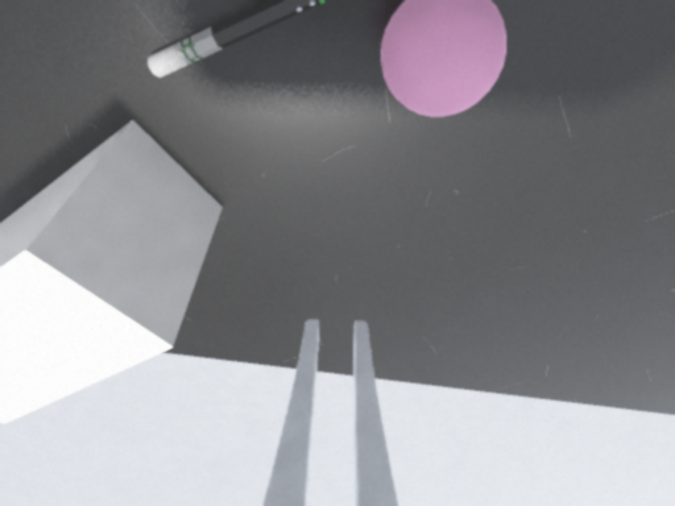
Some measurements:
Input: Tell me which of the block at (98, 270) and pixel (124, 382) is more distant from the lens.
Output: pixel (124, 382)
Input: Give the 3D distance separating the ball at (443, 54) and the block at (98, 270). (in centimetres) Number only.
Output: 13.4
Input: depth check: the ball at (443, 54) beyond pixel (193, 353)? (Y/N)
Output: N
